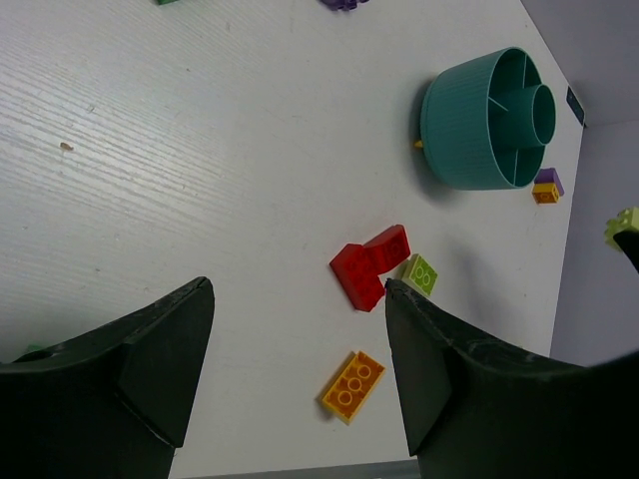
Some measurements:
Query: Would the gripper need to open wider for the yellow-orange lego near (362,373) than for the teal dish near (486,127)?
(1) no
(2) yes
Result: 1
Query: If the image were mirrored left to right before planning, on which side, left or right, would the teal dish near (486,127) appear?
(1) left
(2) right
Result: 1
